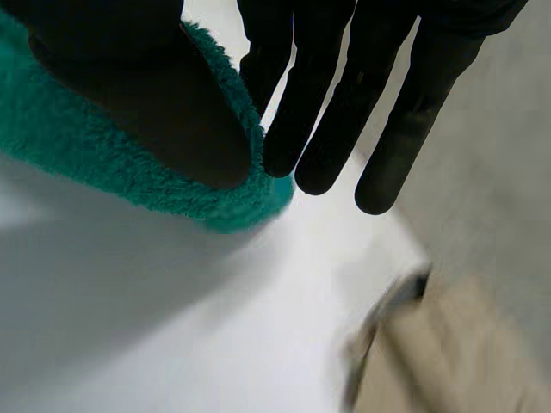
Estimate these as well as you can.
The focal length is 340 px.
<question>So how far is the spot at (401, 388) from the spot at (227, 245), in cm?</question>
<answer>approx. 16.8 centimetres</answer>
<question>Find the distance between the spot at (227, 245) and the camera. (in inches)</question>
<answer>approx. 8.9 inches</answer>
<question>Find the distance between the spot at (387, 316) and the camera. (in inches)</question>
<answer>approx. 11.1 inches</answer>
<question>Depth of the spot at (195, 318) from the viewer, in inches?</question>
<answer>approx. 7.1 inches</answer>
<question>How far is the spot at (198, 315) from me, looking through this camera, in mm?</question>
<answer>approx. 183 millimetres</answer>
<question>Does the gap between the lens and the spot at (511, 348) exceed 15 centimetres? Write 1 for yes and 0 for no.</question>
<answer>1</answer>
